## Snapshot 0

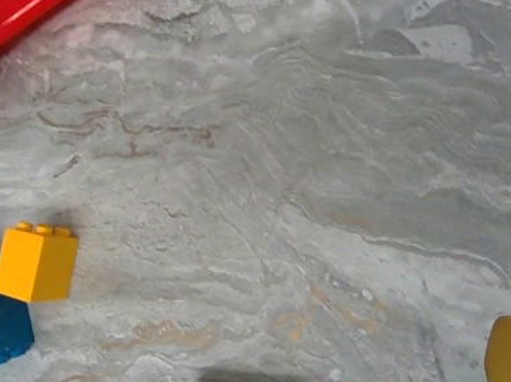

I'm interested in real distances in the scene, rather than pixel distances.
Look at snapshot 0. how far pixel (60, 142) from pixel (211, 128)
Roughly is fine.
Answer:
11 cm
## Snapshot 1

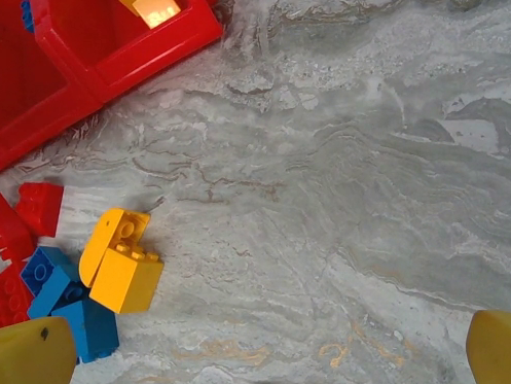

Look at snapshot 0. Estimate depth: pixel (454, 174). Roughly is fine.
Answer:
25 cm
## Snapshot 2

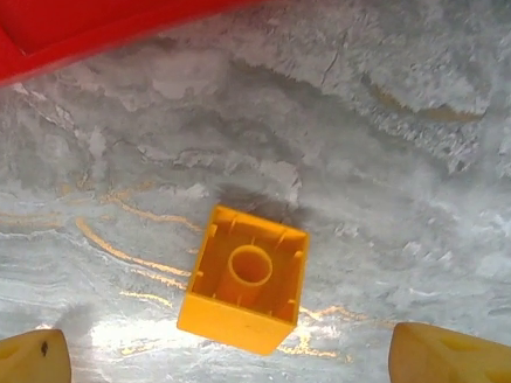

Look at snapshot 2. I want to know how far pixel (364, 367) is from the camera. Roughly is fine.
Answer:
16 cm
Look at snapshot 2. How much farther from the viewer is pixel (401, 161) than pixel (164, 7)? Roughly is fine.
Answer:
4 cm
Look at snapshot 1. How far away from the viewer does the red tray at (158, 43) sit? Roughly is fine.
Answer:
31 cm
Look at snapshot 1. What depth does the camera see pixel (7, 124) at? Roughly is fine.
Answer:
36 cm
